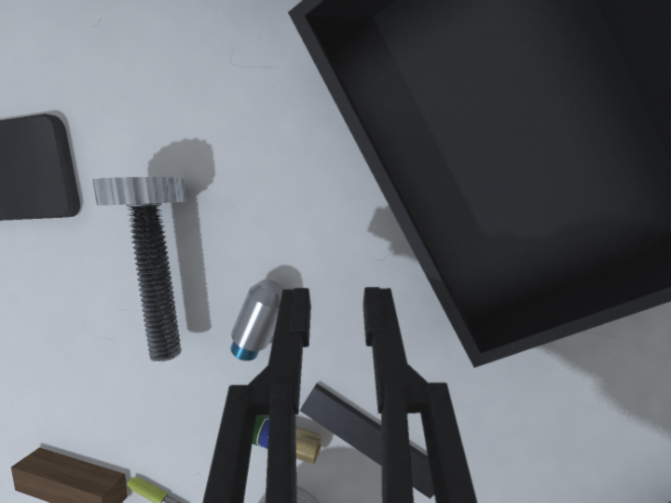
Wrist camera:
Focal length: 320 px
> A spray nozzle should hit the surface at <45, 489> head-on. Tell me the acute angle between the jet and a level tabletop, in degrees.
90 deg
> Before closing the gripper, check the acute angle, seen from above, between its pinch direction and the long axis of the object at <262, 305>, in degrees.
64 deg
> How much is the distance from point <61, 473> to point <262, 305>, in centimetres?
27.3 cm
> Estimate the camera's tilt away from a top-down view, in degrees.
17 deg
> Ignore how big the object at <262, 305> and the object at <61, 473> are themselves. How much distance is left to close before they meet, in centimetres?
19.1 cm
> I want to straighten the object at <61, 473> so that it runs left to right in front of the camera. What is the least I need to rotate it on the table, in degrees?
3 deg
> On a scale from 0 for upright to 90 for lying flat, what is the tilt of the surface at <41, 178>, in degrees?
90 deg
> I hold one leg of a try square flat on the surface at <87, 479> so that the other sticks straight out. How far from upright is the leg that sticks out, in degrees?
90 deg
